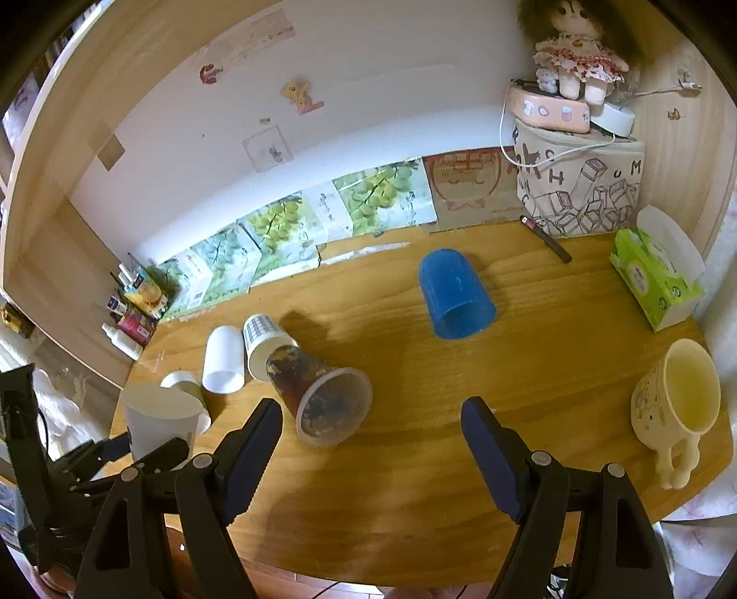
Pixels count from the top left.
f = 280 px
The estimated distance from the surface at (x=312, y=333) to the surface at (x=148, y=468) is 29 centimetres.
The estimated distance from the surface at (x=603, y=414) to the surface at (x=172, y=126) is 73 centimetres.
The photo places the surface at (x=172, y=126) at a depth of 30 centimetres.
